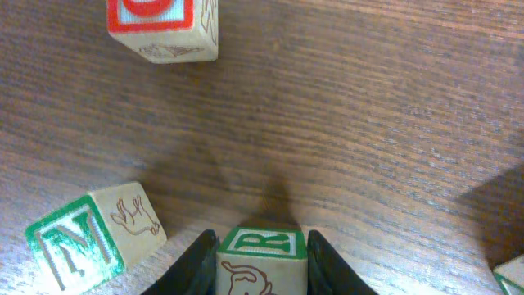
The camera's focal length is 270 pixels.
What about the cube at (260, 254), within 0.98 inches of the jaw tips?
yes
